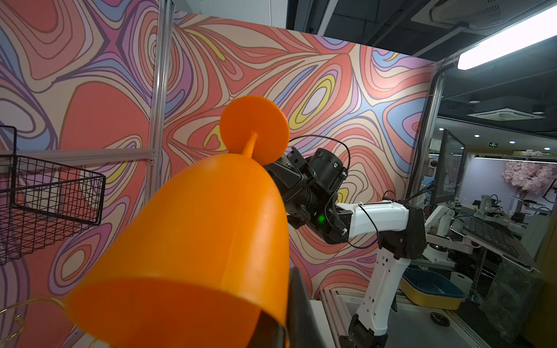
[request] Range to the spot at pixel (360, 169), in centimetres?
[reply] 77.4 cm
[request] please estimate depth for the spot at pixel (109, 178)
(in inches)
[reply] 23.1 in
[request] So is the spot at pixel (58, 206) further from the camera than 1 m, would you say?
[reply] No
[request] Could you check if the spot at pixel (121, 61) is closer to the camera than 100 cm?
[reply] Yes
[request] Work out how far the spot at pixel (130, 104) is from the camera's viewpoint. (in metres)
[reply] 0.626 m
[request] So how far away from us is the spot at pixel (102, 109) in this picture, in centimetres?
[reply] 53.2 cm
